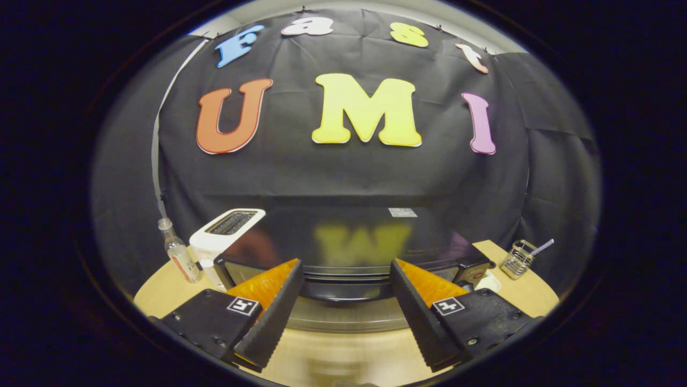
When the spot at (441, 212) and the spot at (396, 106) are compared by distance to the camera, the closer is the spot at (396, 106).
When the spot at (426, 140) and the spot at (276, 288) are compared by distance to the camera, the closer is the spot at (276, 288).
When the spot at (298, 242) and the spot at (232, 108) are compared by distance to the camera, the closer is the spot at (298, 242).
The spot at (300, 162) has a depth from the camera of fifty centimetres.
The Euclidean distance from the spot at (300, 162) to the spot at (298, 242) measures thirty-five centimetres.
